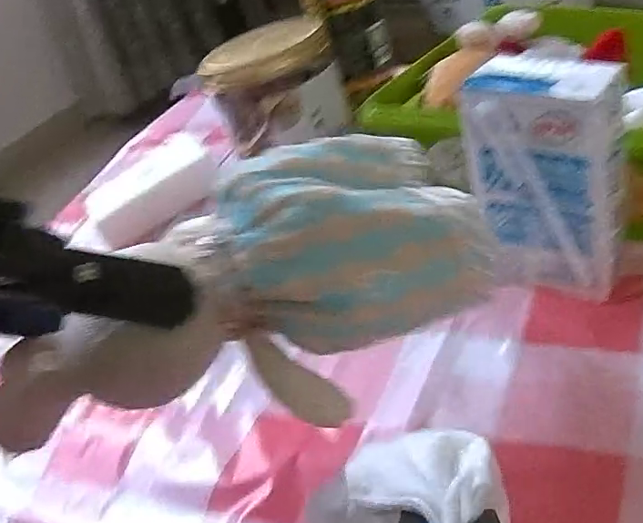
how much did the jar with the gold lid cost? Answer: i can't tell what the jar cost from the photo.
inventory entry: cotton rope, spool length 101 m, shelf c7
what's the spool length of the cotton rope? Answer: the spool length is 101 m.
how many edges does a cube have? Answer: a cube has 12 edges.
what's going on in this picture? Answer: a black gripper is holding a soft toy in striped clothing above a table with a checked cloth, with a jar, a blue and white carton and a green bin further back.
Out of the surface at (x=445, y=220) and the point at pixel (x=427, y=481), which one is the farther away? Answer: surface at (x=445, y=220)
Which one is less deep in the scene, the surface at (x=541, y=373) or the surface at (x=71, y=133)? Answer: surface at (x=541, y=373)
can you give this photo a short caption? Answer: a striped soft toy held over a checked tablecloth.
